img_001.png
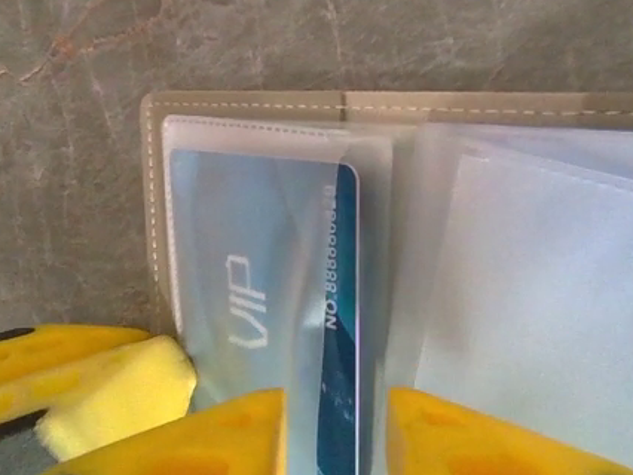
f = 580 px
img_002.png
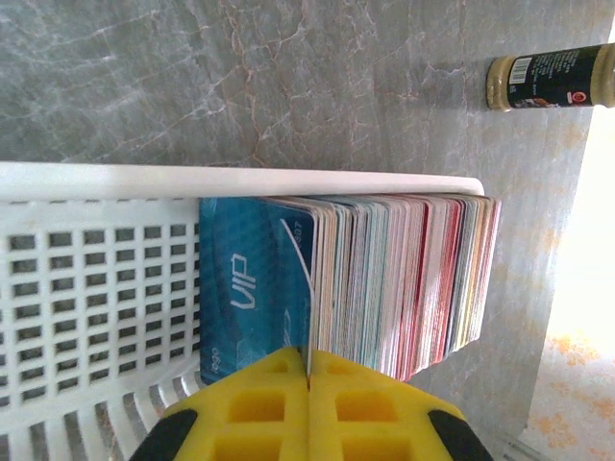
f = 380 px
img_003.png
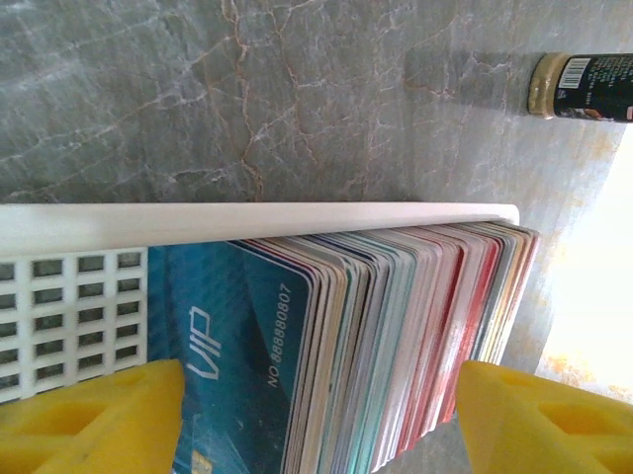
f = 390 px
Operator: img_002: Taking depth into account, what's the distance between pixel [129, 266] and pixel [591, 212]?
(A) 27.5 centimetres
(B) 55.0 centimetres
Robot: (B) 55.0 centimetres
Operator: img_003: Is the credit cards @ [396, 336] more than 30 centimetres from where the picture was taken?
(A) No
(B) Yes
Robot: (A) No
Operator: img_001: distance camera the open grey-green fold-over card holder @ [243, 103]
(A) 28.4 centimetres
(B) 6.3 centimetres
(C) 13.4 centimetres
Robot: (C) 13.4 centimetres
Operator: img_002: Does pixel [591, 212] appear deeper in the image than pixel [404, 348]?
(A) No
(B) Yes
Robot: (B) Yes
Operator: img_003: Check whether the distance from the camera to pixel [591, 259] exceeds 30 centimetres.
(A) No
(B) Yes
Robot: (B) Yes
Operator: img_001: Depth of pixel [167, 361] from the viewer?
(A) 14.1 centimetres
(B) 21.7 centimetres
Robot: (A) 14.1 centimetres
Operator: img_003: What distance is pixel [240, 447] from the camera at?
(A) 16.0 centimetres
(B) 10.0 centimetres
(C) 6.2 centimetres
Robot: (B) 10.0 centimetres
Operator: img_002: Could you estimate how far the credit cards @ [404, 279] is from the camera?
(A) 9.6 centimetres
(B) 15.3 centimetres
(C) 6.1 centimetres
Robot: (B) 15.3 centimetres
